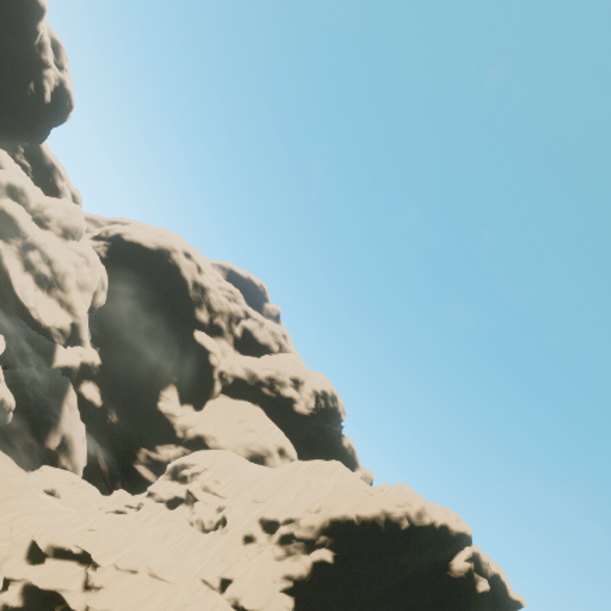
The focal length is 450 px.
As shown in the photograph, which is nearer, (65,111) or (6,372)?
(65,111)

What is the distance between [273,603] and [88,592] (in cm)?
1510

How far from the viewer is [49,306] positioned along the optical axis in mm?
73910

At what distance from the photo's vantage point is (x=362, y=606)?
42405 millimetres

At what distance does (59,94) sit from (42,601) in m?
60.4

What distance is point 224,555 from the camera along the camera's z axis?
4388 cm

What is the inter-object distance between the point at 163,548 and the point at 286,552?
41.6ft

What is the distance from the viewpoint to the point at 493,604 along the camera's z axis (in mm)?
46432

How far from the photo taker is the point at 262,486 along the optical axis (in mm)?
60568

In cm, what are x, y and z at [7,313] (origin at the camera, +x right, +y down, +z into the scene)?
(-5142, 126, 7655)

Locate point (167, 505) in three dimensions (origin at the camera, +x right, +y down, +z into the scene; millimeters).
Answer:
(-18582, 26694, 59999)

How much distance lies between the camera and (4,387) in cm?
5747

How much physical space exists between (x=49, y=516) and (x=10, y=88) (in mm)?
48743

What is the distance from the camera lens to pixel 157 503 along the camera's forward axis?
6085 cm

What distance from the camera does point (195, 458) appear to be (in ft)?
213

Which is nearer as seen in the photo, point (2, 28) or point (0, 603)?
point (0, 603)

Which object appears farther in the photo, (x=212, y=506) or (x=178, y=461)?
(x=178, y=461)

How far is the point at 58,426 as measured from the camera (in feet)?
239

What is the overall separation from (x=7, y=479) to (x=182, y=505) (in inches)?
794

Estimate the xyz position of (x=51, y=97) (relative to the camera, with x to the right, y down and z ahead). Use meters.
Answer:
(-34.53, -28.23, 60.04)

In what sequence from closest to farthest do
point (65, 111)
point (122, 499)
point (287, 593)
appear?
1. point (287, 593)
2. point (65, 111)
3. point (122, 499)

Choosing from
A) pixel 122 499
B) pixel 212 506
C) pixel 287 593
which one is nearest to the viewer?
pixel 287 593

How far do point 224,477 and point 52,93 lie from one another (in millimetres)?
57024
